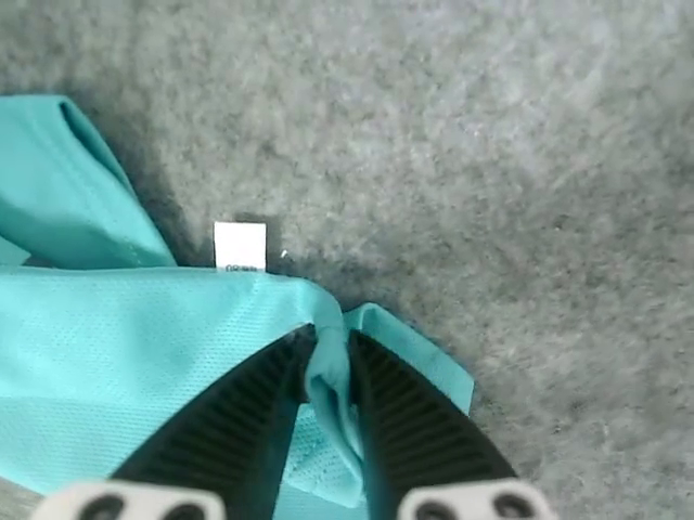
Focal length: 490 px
Ignore everything else; how wide is the small white tag seen at [240, 247]? Use cm. -> Around 1.4 centimetres, I'd say.
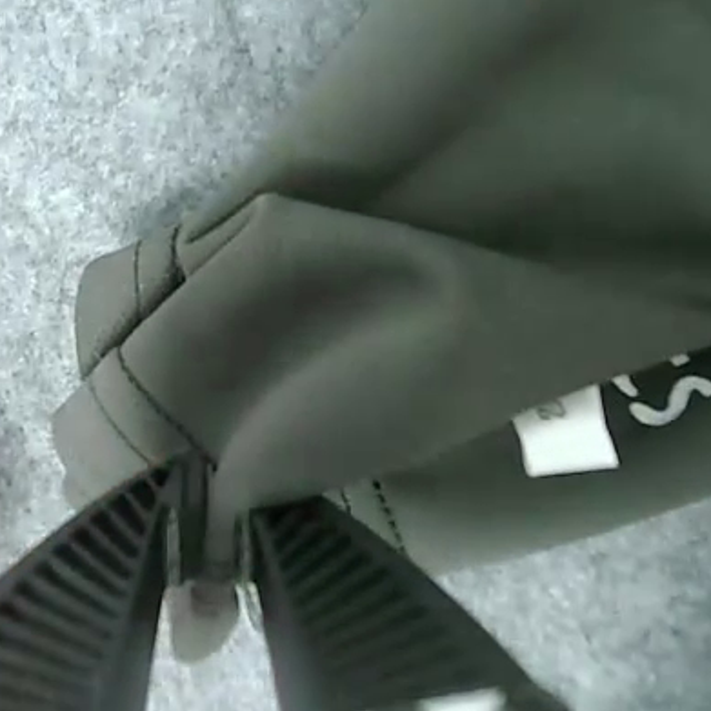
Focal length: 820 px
Ignore everything else; how wide is the white label seen at [566, 433]? Use cm. -> Around 1.4 centimetres, I'd say.
